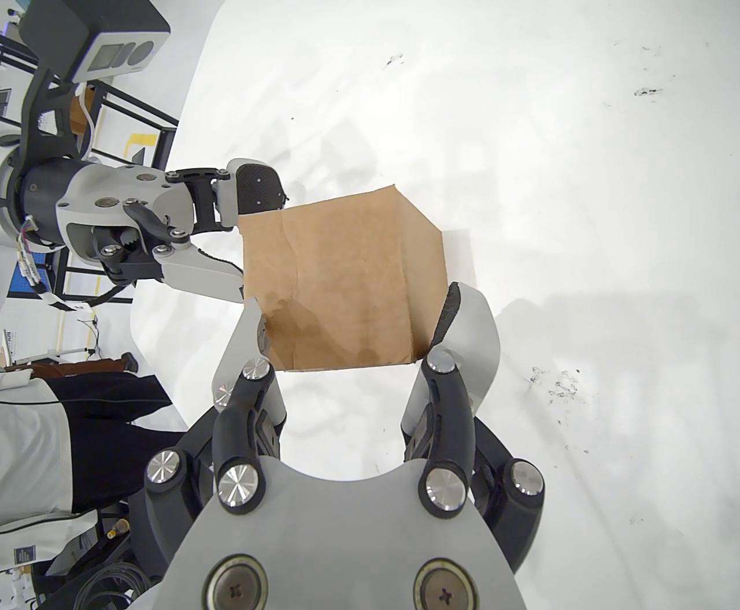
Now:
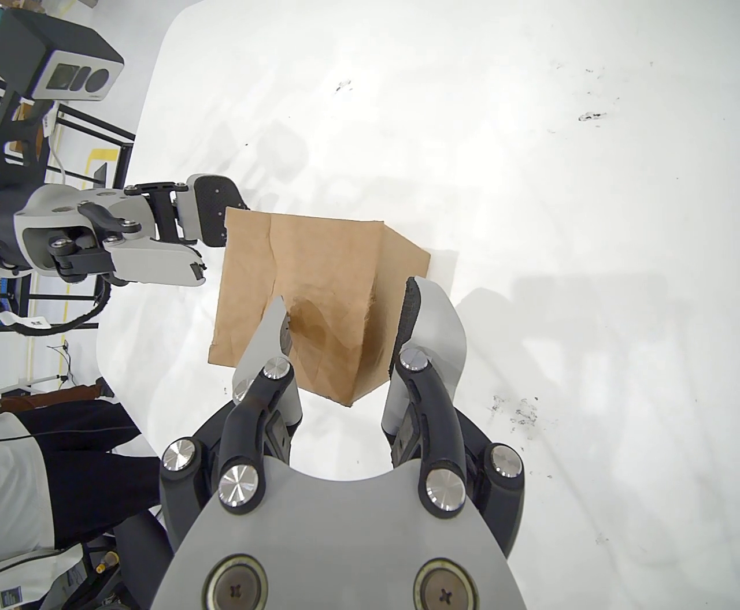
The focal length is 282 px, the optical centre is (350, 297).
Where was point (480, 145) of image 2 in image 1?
[531, 118]
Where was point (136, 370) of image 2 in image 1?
[169, 338]
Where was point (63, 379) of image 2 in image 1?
[91, 352]
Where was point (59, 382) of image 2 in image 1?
[86, 355]
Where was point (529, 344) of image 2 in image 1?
[574, 316]
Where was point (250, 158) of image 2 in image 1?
[297, 138]
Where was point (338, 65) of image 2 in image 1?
[389, 43]
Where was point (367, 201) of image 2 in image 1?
[411, 173]
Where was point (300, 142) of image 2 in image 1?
[346, 117]
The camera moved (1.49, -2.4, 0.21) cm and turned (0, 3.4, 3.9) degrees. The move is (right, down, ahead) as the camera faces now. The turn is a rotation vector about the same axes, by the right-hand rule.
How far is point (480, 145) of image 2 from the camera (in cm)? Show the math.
Match in image 1: (531, 118)
Lens distortion: too large to triangulate
Estimated depth ≈ 16.7 cm
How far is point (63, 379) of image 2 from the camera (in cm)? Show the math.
Match in image 1: (91, 352)
Lens distortion: small
Without the rotation = (91, 352) rotated by (0, -3.4, -3.9) degrees = (63, 374)
Shift in y = 374 − 379 = -5 px, too small to triangulate
Estimated depth ≈ 199.1 cm
